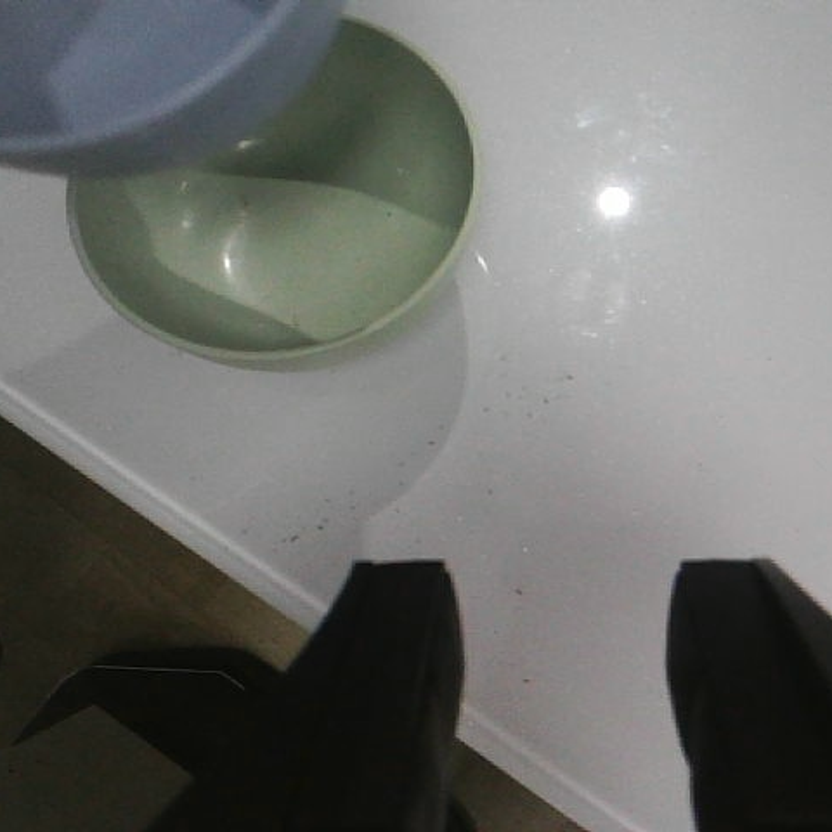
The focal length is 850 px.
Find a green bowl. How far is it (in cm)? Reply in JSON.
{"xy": [266, 255], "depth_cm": 32.7}
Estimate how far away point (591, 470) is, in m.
0.312
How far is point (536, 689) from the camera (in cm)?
28.7
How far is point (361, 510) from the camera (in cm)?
30.6
